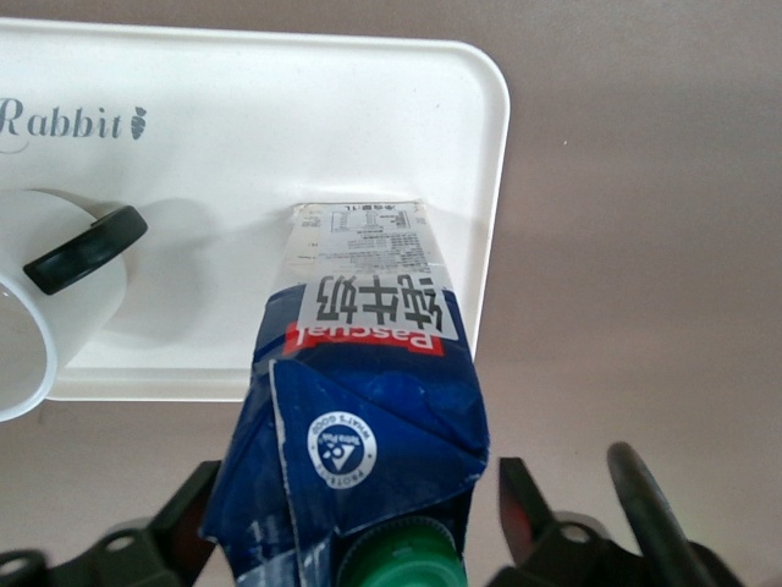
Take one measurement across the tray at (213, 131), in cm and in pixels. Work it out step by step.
Actual size ≈ 22.1 cm
Opposite edges: (237, 398), (256, 33)
Size in pixels = sqrt((256 - 237)^2 + (398 - 33)^2) = 365 px
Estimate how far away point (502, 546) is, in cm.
42.3
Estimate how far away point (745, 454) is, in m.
0.387
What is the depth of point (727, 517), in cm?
42.4
